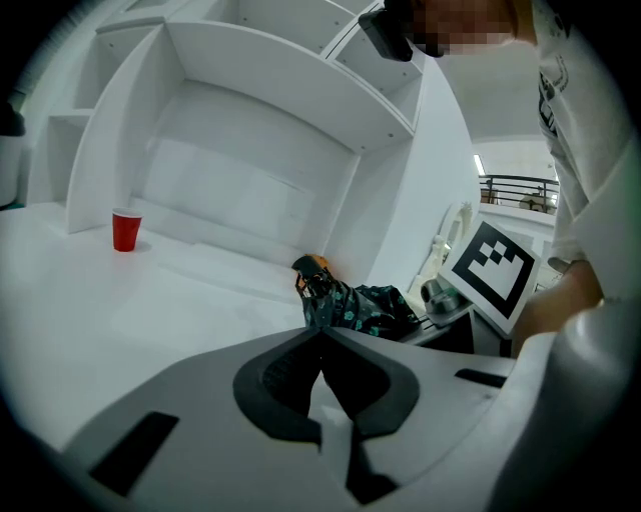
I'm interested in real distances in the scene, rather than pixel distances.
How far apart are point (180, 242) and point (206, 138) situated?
339 mm

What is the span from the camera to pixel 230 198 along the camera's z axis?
1.397 ft

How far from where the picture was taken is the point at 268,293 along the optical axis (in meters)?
0.325

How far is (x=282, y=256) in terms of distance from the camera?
0.533m

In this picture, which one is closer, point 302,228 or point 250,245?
point 250,245

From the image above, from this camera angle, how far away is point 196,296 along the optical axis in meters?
0.215

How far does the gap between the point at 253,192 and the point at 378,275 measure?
460 mm

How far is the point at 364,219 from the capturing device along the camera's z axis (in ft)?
1.455

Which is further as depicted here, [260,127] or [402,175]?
[260,127]

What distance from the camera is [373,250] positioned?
0.389 metres

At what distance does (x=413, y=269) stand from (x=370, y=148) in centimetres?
75.7

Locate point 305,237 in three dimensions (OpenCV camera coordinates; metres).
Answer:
(-0.050, -0.063, 0.559)

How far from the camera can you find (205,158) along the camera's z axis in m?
0.359

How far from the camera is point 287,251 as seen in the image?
53.7cm

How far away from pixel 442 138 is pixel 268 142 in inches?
39.34

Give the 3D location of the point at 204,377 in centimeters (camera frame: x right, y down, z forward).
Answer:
(-4.7, 5.0, 4.2)

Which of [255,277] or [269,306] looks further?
[255,277]
